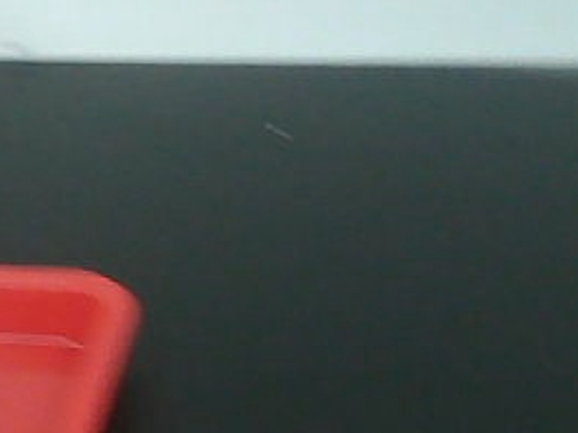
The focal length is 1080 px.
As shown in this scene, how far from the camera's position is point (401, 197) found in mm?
679

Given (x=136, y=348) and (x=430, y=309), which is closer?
(x=136, y=348)

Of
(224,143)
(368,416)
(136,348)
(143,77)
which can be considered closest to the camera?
(368,416)

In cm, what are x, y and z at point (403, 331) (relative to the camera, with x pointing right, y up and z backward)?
(5.8, -5.9, -55.7)

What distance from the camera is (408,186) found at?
693 millimetres

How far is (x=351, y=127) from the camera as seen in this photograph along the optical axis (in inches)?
30.14

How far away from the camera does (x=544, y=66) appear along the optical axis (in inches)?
33.89

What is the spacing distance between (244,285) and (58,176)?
0.179 m

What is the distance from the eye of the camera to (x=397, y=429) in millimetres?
492

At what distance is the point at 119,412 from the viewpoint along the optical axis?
0.494m

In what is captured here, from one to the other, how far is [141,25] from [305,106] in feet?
0.524

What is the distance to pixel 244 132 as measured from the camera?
2.497ft

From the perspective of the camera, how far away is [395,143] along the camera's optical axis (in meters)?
0.746

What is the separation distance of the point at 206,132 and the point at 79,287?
254 millimetres

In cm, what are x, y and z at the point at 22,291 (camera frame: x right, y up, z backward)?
(-13.2, -3.7, -52.9)

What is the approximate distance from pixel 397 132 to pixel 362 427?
31.4 centimetres

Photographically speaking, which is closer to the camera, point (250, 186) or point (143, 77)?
point (250, 186)

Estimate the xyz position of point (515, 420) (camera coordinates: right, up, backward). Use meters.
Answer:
(0.101, -0.093, -0.500)

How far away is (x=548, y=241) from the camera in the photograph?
0.636 metres

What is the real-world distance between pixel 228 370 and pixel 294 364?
0.107 ft

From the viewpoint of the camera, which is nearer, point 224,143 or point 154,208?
point 154,208

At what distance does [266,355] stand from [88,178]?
222 millimetres

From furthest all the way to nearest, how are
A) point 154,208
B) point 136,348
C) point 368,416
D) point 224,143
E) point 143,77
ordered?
point 143,77 → point 224,143 → point 154,208 → point 136,348 → point 368,416
